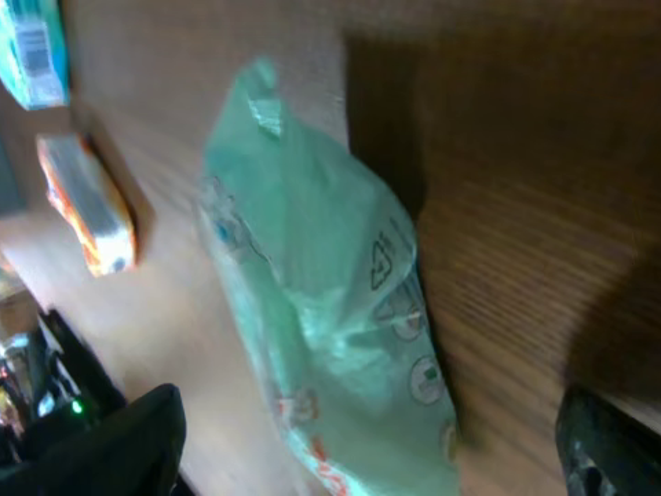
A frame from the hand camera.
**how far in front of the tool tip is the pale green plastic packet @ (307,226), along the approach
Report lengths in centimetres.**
2

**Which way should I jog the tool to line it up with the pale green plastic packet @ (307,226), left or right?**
left

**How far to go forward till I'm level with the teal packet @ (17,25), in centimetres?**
17

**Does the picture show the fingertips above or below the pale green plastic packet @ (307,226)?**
below

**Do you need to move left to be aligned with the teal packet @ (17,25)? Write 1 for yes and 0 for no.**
1

